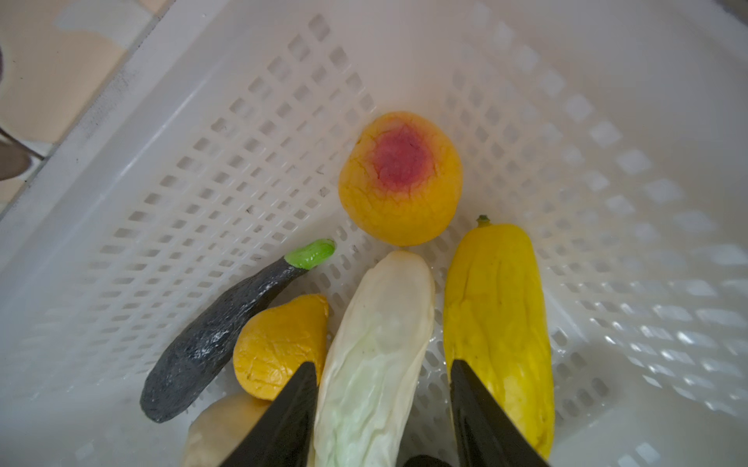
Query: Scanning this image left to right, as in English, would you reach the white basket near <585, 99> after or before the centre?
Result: after
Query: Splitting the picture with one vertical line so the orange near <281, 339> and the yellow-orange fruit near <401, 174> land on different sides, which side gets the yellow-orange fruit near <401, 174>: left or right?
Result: right
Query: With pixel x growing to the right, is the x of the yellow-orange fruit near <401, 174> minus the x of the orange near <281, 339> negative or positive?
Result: positive
